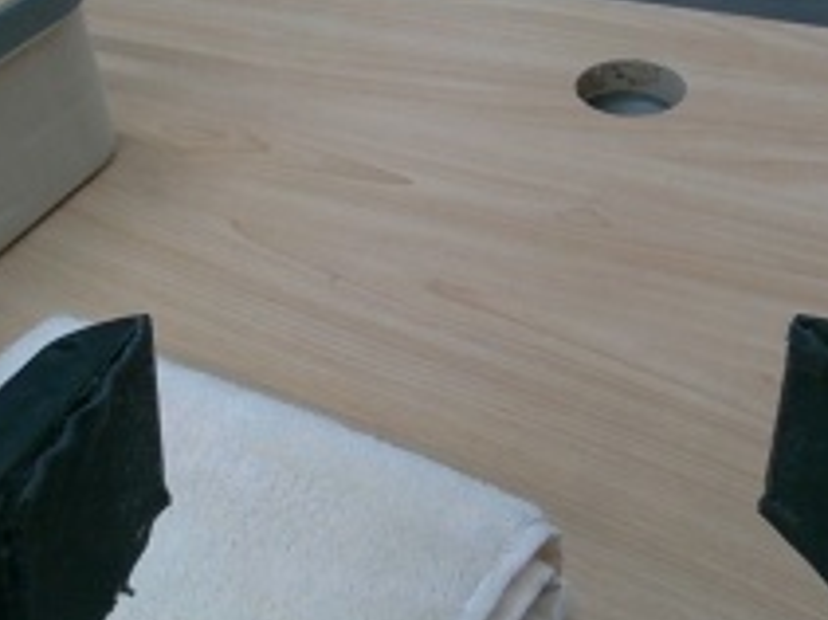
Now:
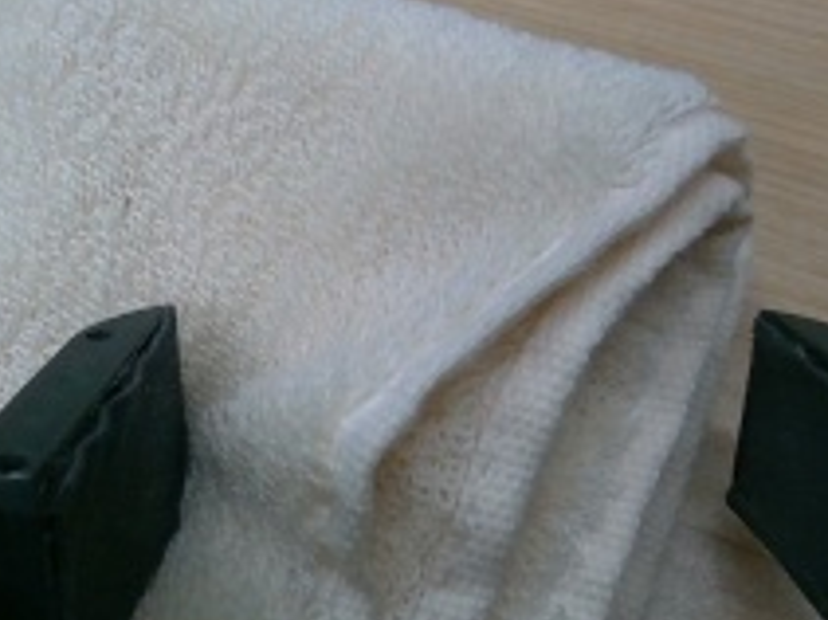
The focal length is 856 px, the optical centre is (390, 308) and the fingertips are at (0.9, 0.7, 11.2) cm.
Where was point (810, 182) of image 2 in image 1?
[608, 546]
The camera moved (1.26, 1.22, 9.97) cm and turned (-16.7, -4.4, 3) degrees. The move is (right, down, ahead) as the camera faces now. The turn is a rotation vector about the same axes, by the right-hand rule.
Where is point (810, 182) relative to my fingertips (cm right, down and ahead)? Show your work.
In image 1: (608, 546)
Lens distortion: small
Without the rotation = (608, 546) rotated by (16.7, 4.4, -3) degrees = (676, 280)
Parallax in x = 676 - 810 = -134 px
Pixels from centre = 676 - 390 = 286 px
Depth = (focal length · move right - pixels from centre · move ahead) / parallax = (856 · 1.26 - 286 · 9.97) / (-134) = (1078.56 - 2851.42) / (-134) = -1772.86 / (-134) = 13.2 cm
Right of the camera = (x - centre x) · depth / focal length = (810 - 390) · 13.2 / 856 = 6.5 cm
Down from the camera = (y - centre y) · depth / focal length = (182 - 308) · 13.2 / 856 = -1.9 cm
Offset = (right, down, depth) - fingertips = (6.5, -1.9, 13.2) - (0.9, 0.7, 11.2) = (5.6, -2.6, 2.0) cm
If I closed now, would that point be between the fingertips? no
